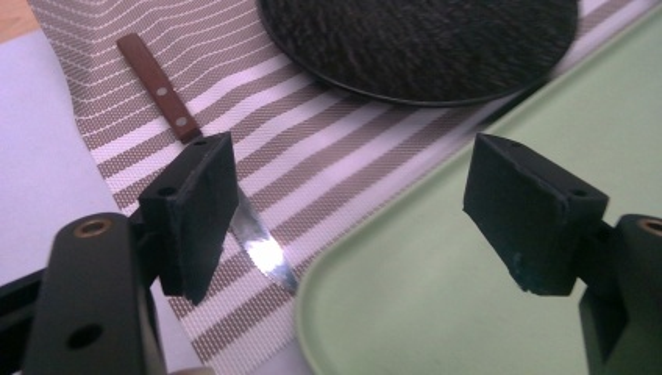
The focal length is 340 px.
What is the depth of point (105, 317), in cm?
5.1
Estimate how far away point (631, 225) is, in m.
0.070
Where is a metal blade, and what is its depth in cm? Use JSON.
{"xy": [258, 244], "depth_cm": 16.9}
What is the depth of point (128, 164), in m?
0.189
